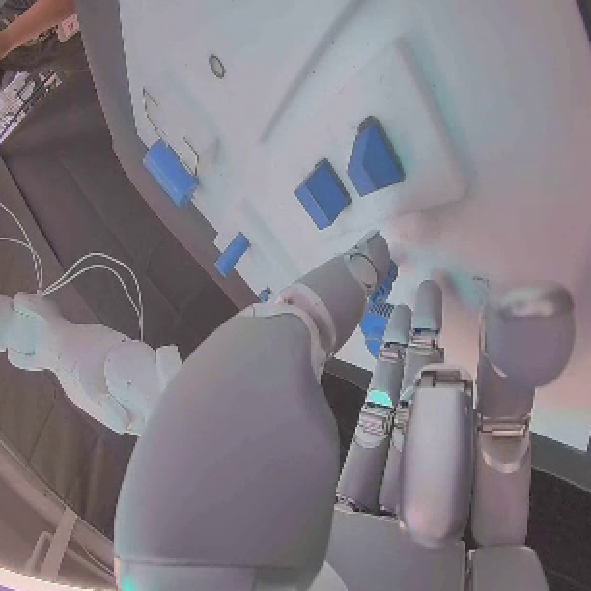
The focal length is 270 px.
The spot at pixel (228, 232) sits 31.6 cm from the camera.
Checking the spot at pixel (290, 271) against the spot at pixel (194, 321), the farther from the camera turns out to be the spot at pixel (194, 321).
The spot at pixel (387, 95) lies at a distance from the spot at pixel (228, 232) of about 25.8 cm.
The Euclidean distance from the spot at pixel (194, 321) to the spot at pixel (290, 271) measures 117.4 cm.
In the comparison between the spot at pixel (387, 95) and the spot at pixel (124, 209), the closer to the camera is the spot at pixel (387, 95).
